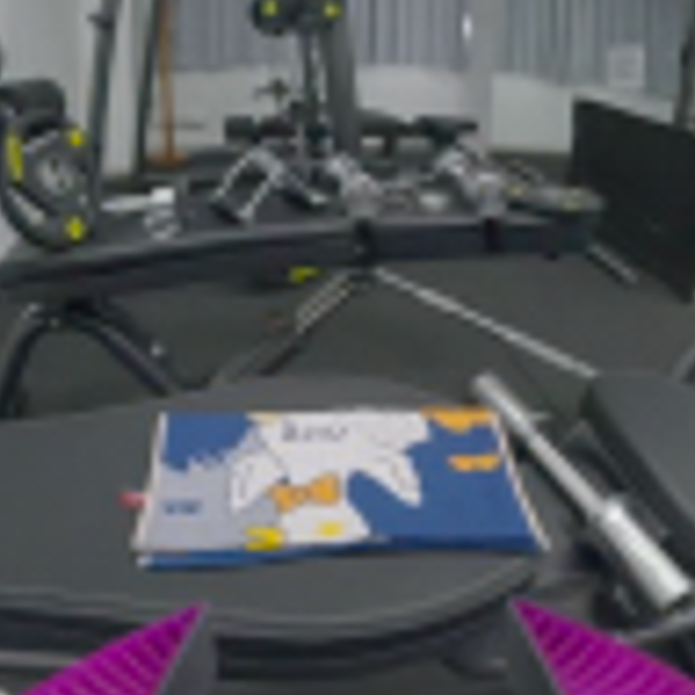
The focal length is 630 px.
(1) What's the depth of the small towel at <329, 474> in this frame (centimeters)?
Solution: 60.4
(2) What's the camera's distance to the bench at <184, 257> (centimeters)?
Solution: 104.0
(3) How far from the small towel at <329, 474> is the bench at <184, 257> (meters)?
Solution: 0.576
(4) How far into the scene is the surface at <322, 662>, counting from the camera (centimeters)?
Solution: 46.5
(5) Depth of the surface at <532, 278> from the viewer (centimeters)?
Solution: 265.1
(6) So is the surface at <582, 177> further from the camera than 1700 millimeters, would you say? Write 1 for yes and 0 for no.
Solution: 1
